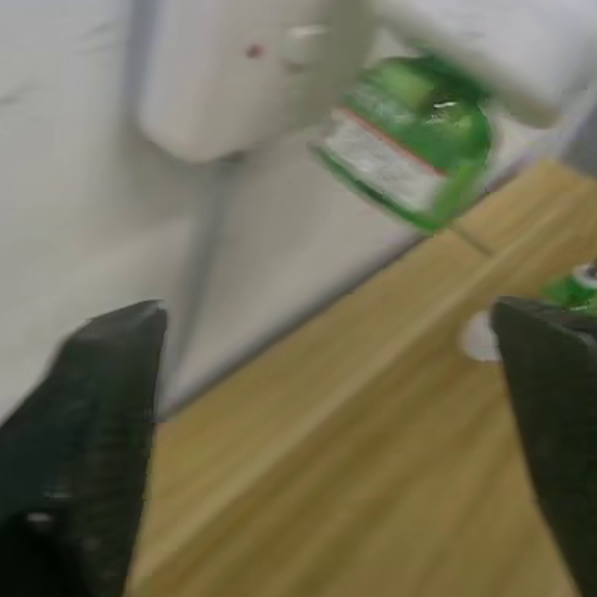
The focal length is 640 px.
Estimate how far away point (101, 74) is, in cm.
18.0
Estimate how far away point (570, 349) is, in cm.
7.7
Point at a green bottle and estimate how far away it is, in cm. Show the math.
Pixel: (410, 140)
Endpoints: (349, 92), (482, 179)
Size in pixels = √((482 - 349)² + (179 - 92)²) = 159 px
Real size ≈ 4.3 cm
Distance from the camera = focal length × real size / size in pixels = 640 × 4.3 / 159 = 17.3 cm
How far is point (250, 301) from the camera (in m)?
0.36
